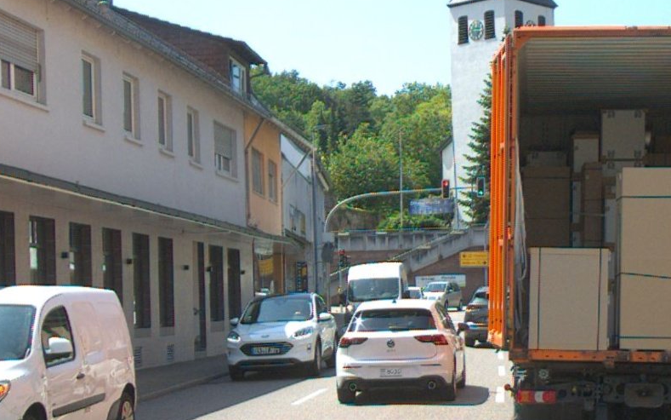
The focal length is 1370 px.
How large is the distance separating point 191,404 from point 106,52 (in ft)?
30.9

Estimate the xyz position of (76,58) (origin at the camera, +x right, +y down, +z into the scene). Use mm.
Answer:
(-5005, -2786, 26954)

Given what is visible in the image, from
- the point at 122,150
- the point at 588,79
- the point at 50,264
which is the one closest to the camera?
the point at 588,79

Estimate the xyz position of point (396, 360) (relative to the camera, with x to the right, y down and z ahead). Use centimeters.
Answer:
(85, 201, 1918)

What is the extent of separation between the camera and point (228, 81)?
42.0 metres

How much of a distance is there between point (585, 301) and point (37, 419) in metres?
5.18

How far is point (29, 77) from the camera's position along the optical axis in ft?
83.3

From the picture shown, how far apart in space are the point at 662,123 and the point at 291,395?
24.5 ft

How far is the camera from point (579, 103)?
18504 mm

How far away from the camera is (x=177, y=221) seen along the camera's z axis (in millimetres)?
29376

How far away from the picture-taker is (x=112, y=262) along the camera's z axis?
28975mm

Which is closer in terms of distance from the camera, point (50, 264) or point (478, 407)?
point (478, 407)

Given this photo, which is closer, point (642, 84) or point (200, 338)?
point (642, 84)

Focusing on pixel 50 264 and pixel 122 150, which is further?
pixel 122 150

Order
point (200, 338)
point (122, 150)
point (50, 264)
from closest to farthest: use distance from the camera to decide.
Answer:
point (50, 264), point (122, 150), point (200, 338)

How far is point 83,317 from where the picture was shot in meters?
14.5

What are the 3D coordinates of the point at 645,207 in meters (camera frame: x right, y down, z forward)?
(2.87, -0.02, 12.64)

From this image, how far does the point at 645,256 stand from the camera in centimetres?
1263

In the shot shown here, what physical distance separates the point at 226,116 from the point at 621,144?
22.5 metres

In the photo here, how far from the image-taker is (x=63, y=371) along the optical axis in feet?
44.2

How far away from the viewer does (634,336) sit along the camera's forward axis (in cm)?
1261

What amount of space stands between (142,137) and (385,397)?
39.2 feet

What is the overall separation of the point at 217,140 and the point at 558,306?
1018 inches
